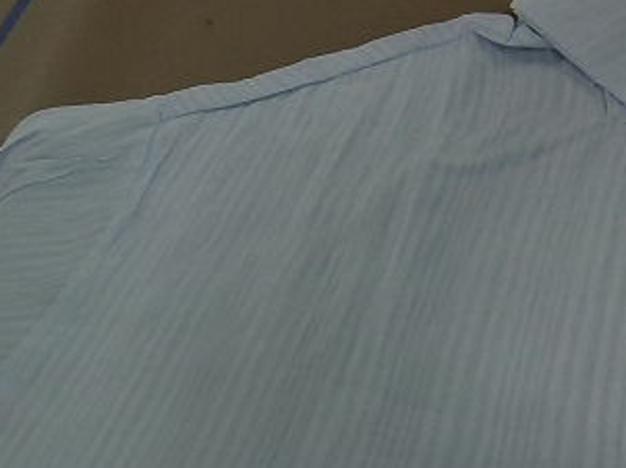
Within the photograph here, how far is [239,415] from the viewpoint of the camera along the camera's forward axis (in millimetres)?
316

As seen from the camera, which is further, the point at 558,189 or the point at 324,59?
the point at 324,59

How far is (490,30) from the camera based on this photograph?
0.407 metres

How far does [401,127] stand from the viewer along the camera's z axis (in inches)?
15.10

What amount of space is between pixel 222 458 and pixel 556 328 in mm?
114

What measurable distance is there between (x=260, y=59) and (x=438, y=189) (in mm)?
118

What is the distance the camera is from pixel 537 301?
12.63 inches

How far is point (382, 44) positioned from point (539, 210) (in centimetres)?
11.4

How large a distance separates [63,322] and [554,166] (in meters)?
0.190

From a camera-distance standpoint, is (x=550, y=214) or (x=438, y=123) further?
(x=438, y=123)

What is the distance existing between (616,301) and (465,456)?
0.234 feet

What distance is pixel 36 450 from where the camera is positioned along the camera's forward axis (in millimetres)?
323

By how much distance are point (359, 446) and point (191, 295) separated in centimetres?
8.9

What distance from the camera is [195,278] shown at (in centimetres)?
35.7

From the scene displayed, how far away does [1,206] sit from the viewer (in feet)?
1.331

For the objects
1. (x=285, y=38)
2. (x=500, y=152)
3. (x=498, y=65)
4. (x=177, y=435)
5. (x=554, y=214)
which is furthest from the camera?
(x=285, y=38)

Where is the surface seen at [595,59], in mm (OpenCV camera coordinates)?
(108, -67, 381)

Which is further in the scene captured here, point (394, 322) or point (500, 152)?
point (500, 152)

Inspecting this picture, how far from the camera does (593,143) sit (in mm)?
357

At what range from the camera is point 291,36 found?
43.5 cm

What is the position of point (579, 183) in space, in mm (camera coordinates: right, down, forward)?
(92, -18, 347)

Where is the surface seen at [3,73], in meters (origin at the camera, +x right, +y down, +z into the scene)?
(-0.155, -0.081, 0.467)

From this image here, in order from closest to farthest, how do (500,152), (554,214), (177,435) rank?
1. (177,435)
2. (554,214)
3. (500,152)
